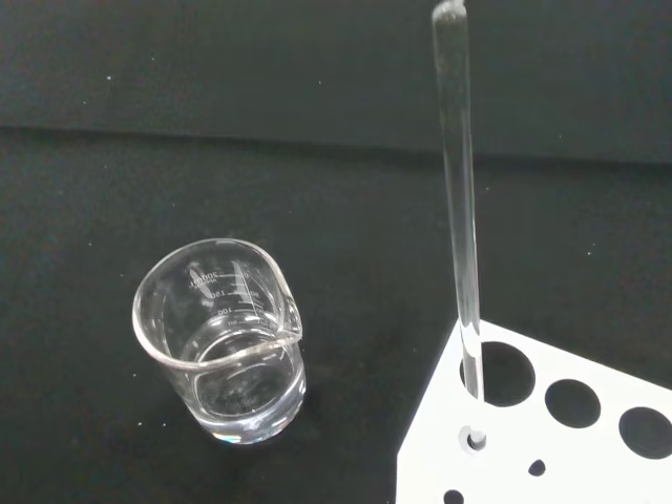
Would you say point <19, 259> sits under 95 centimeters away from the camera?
yes

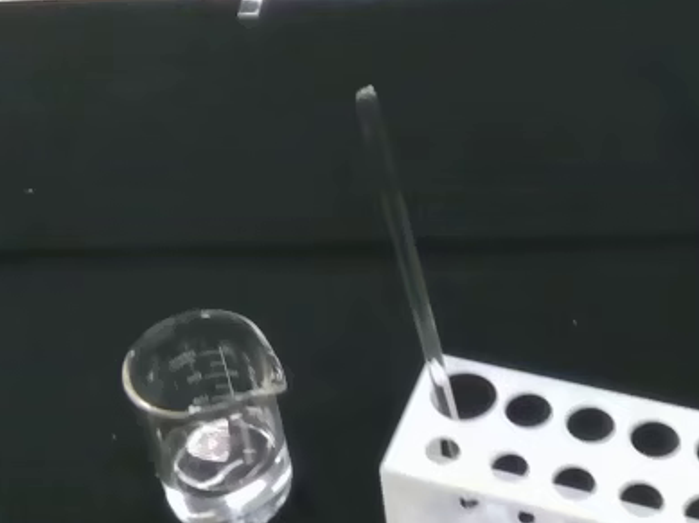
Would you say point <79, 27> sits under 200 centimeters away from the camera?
yes

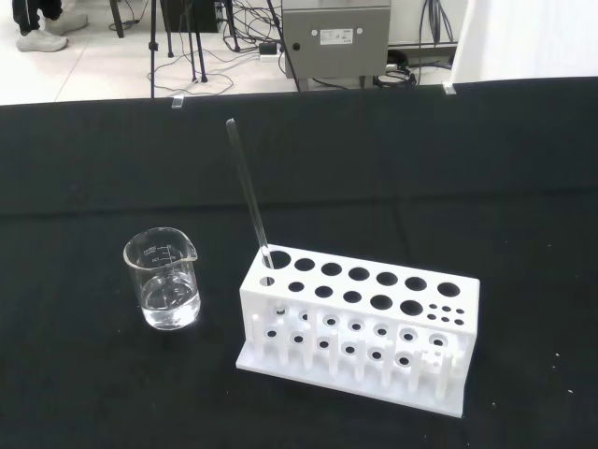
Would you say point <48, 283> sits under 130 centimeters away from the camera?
yes

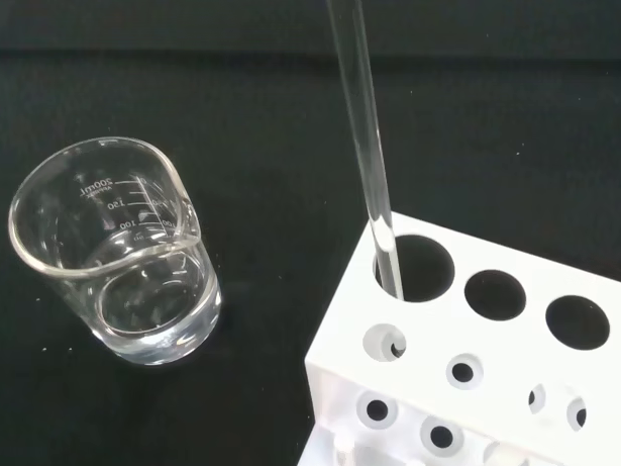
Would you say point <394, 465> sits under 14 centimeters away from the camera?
no

